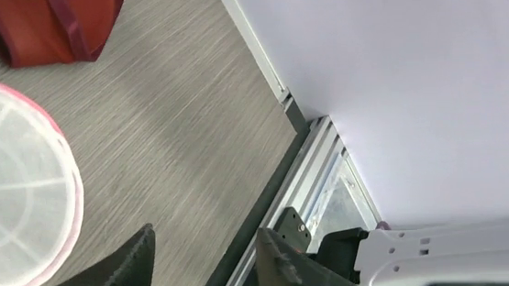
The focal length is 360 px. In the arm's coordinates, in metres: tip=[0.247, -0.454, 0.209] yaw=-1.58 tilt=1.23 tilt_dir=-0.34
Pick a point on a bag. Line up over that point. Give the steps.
Bag: at (43, 16)
Going straight down, the gripper lands at: (56, 247)
Error right in the picture ~ -0.036 m
Error up in the picture ~ 0.165 m
Picture right, in the arm's axes = (cos(yaw), sin(yaw)) = (cos(-1.58), sin(-1.58)) = (-0.009, -1.000)
Picture up, in the arm's axes = (-sin(yaw), cos(yaw)) = (1.000, -0.009)
Move = error right * picture right + error up * picture up = -0.036 * (-0.009, -1.000) + 0.165 * (1.000, -0.009) = (0.165, 0.035) m
Goal = tip + move = (0.247, -0.454) + (0.165, 0.035) = (0.412, -0.419) m
Length of the move = sqrt(0.165**2 + 0.035**2) = 0.169 m
Lined up to begin with (within 0.02 m)? 0.169 >= 0.02, so no
